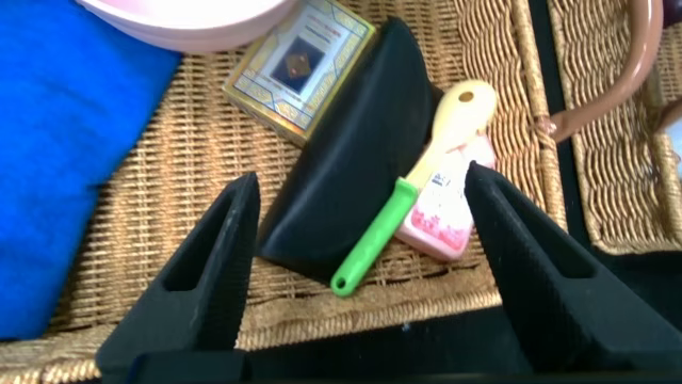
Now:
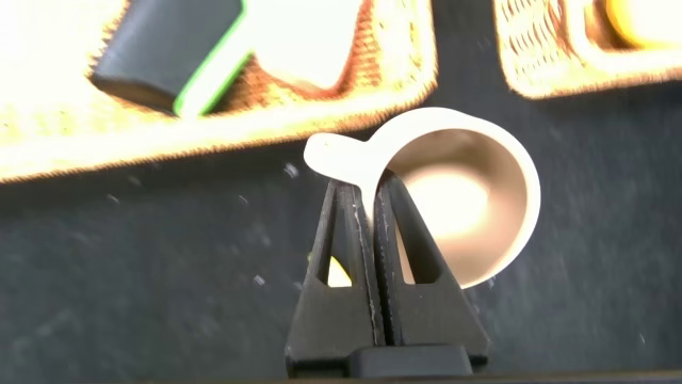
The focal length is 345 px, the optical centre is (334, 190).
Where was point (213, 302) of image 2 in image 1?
out of view
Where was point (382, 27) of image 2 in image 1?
hidden
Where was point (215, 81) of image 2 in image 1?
[367, 254]
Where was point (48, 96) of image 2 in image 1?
hidden
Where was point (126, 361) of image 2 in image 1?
out of view
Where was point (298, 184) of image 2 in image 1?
[413, 338]
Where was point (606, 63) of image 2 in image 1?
out of view
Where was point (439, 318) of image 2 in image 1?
on the gripper
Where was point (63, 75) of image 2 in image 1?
hidden
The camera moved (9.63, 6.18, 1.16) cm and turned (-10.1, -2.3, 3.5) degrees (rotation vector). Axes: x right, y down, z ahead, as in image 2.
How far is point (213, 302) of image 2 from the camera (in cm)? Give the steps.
Same point in image 1: out of view, so can't triangulate
Estimated depth ≈ 23.2 cm
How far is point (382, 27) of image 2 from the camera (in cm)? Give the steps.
Same point in image 1: hidden, so can't triangulate
Estimated depth ≈ 22.5 cm
